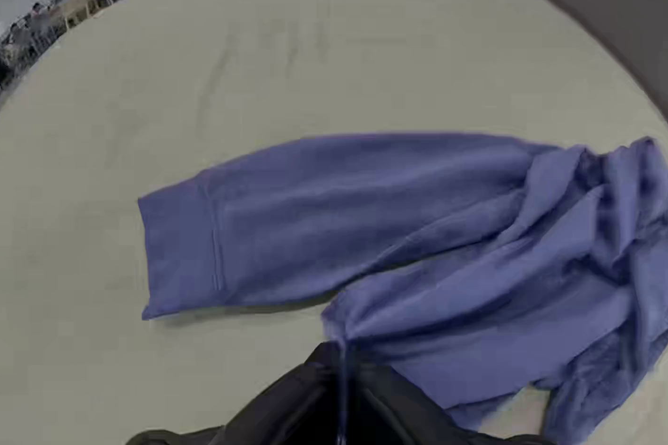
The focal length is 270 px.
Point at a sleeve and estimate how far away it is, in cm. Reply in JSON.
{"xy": [284, 223], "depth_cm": 16.0}
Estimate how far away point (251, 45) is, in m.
0.249
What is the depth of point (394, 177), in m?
0.169
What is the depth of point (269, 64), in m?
0.227
